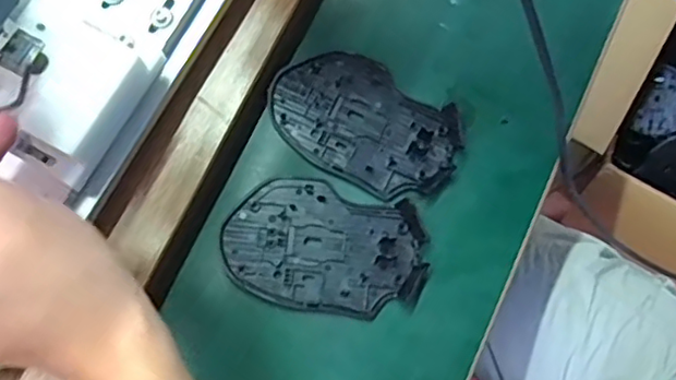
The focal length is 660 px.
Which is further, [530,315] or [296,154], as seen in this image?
[530,315]

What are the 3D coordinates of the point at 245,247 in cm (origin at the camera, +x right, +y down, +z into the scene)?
(-5.3, 3.3, 37.9)

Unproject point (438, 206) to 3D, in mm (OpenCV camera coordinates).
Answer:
(61, 10, 397)

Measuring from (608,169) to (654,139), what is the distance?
0.353 feet

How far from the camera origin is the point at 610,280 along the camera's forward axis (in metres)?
0.551

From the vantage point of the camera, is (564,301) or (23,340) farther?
(564,301)

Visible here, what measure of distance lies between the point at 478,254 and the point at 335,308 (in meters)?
0.093

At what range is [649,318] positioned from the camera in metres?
0.540

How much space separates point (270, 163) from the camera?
0.395 meters

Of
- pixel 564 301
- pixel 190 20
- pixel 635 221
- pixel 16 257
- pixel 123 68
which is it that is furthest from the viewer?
pixel 635 221

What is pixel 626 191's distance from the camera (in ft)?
2.552

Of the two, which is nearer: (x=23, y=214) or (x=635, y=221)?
(x=23, y=214)

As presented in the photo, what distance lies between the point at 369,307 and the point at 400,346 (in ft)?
0.095

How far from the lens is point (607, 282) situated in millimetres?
546

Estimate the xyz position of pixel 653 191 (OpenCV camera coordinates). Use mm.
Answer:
(373, 2, 773)

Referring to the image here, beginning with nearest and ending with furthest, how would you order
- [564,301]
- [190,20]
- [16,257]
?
[16,257], [190,20], [564,301]

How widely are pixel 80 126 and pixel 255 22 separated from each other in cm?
12.6

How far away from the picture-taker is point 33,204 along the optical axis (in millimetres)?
251

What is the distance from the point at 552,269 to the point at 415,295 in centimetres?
20.4

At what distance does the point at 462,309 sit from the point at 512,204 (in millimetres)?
73

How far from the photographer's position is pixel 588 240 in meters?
0.575

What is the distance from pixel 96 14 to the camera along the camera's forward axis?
348mm

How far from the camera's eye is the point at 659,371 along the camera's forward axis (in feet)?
1.701
